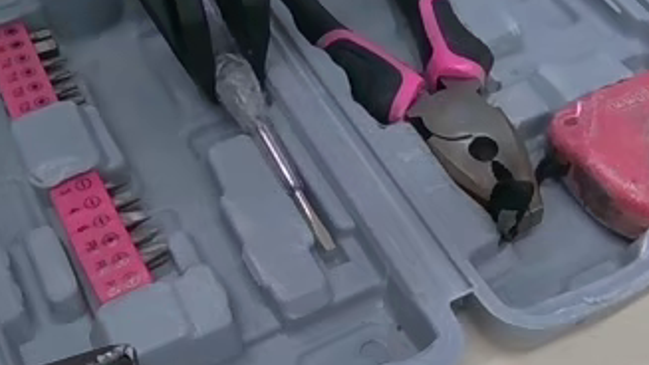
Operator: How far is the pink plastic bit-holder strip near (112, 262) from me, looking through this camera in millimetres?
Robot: 223 millimeters
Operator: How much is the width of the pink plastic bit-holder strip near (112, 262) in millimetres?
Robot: 16 millimeters
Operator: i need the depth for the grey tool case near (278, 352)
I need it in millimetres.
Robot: 215 millimeters
